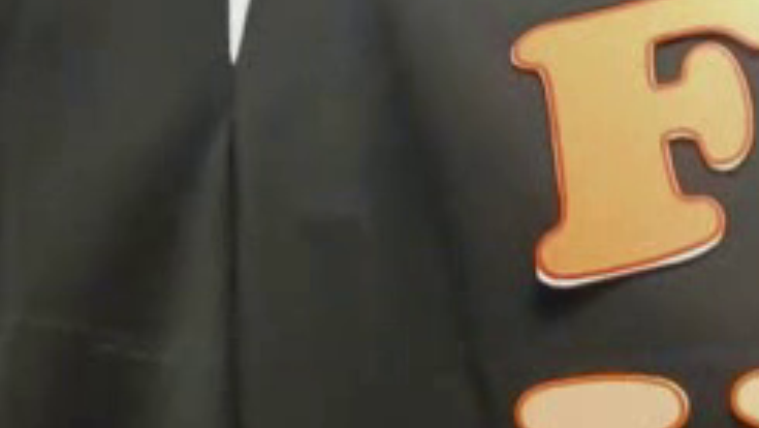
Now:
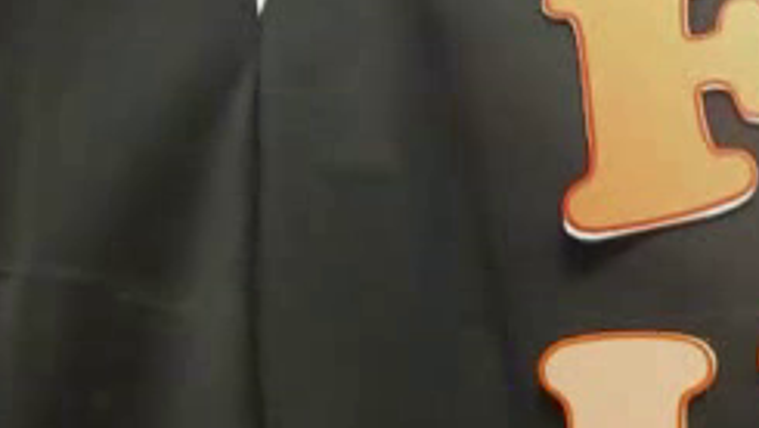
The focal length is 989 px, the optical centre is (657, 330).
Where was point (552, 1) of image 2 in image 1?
[521, 52]
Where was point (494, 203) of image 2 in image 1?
[467, 252]
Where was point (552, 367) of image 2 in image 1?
[529, 411]
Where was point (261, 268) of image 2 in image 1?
[240, 315]
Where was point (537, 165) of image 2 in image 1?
[508, 215]
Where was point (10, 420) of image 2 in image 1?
out of view
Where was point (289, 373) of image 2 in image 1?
[270, 418]
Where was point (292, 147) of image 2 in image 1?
[268, 196]
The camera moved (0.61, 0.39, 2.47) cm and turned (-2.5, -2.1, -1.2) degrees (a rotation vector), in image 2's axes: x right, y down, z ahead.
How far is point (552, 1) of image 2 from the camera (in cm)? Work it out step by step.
Same point in image 1: (521, 52)
Lens distortion: too large to triangulate
Depth by eye ≈ 86.9 cm
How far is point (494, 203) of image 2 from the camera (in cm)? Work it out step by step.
Same point in image 1: (467, 252)
Lens distortion: too large to triangulate
Depth by eye ≈ 86.8 cm
